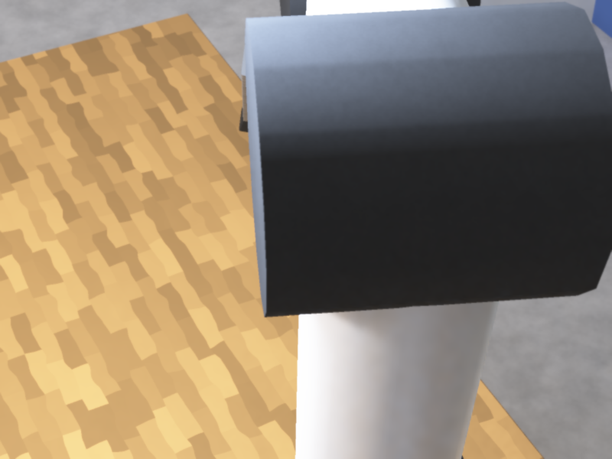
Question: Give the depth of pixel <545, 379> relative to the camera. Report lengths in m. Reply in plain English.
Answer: Looks like 2.13 meters.

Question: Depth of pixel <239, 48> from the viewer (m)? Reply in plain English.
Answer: Estimated at 2.87 meters.

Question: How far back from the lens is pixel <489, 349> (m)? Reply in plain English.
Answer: Depth: 2.18 meters.

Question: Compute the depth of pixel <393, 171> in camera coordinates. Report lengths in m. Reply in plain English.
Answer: Around 0.39 meters.

